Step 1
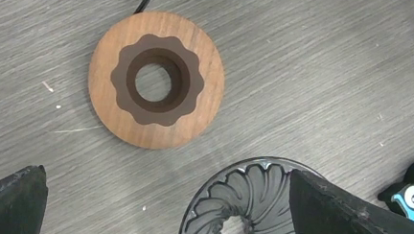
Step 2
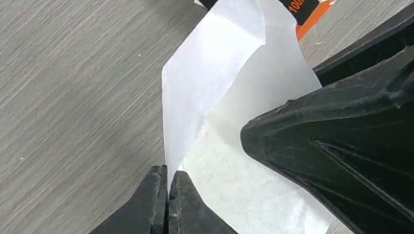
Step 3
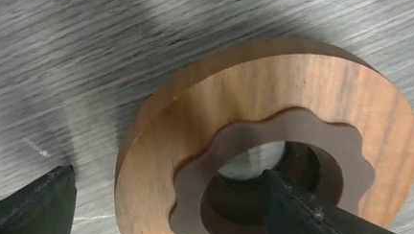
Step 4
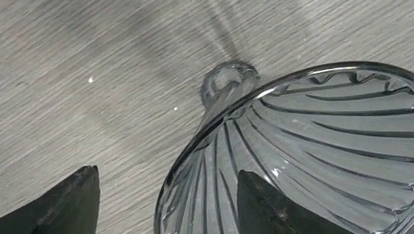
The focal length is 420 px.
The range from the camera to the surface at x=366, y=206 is 7.0 in.
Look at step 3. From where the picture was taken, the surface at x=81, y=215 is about 6.3 in away.
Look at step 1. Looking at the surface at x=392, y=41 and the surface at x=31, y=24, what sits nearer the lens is the surface at x=31, y=24.
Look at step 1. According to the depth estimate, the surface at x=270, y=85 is 13.7 in from the camera.
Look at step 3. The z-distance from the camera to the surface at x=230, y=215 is 5.8 in.
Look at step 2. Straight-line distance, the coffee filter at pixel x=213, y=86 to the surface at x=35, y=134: 12.2 in.
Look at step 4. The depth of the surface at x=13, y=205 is 8.6 in.
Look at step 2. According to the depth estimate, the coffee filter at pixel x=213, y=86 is 5.6 in from the camera.
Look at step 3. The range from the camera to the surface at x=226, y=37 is 5.2 in.
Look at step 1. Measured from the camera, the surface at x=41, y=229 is 11.7 in away.
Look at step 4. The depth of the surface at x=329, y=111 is 6.4 in.
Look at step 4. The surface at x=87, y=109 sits 7.8 in from the camera.
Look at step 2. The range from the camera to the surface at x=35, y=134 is 15.6 in.
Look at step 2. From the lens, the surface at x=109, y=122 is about 15.9 in away.
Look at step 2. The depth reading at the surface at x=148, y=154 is 15.8 in.
